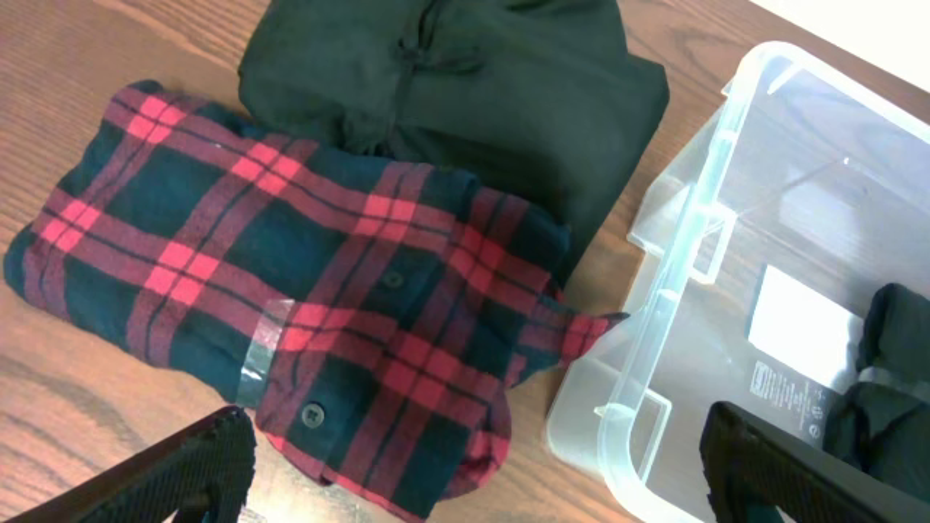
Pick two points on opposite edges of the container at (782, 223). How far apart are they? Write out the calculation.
True size ≈ 20.8 cm
Opposite edges: (637, 217), (855, 374)
Size in the image = √((855 − 637)² + (374 − 217)²) = 269 px
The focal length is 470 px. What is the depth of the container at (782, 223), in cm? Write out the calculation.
Depth = focal length × true size ÷ size in the image = 470 × 20.8 ÷ 269 = 36.3 cm
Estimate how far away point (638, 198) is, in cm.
38.4
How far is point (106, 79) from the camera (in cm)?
32.8
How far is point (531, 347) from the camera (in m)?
0.270
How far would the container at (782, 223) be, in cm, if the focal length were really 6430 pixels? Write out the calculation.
Depth = focal length × true size ÷ size in the image = 6430 × 20.8 ÷ 269 = 497.2 cm
